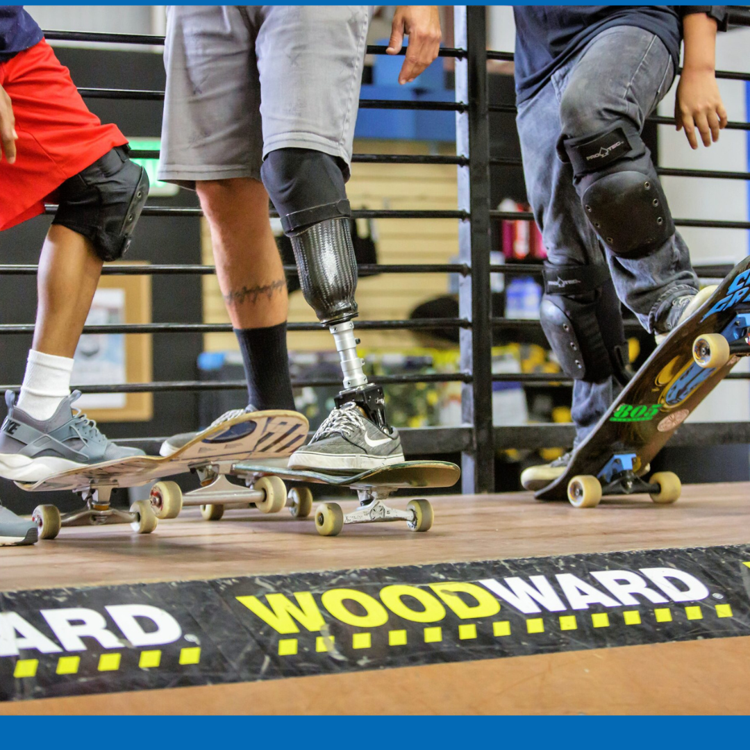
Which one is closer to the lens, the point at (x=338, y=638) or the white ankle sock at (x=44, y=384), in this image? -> The point at (x=338, y=638) is closer to the camera.
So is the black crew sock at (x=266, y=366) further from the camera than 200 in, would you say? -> no
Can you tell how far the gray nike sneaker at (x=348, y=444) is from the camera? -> 199.3 cm from the camera.
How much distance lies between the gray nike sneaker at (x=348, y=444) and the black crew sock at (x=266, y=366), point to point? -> Close to 39.8 cm.
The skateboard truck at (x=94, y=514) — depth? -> The skateboard truck at (x=94, y=514) sits about 215.0 cm away.
